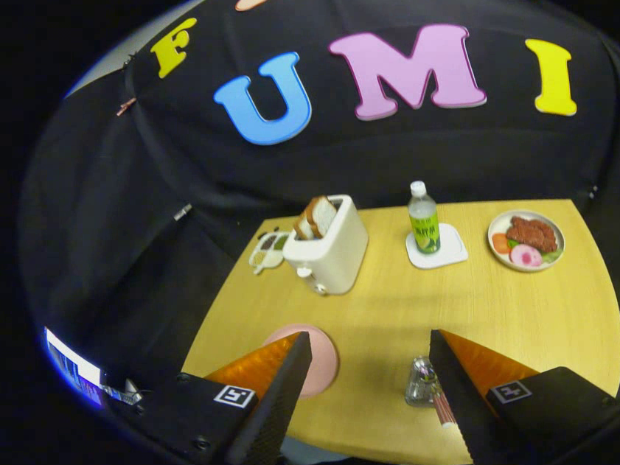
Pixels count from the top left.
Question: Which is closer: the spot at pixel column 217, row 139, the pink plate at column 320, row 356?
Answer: pink plate at column 320, row 356

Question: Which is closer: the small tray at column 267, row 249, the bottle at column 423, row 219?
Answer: bottle

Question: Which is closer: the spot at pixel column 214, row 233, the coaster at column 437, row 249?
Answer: coaster at column 437, row 249

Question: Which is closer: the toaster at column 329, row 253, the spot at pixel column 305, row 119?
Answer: toaster at column 329, row 253

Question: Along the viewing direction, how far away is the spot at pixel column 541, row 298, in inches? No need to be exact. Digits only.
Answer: 11

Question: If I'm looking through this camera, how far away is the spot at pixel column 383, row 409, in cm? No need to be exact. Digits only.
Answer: 30

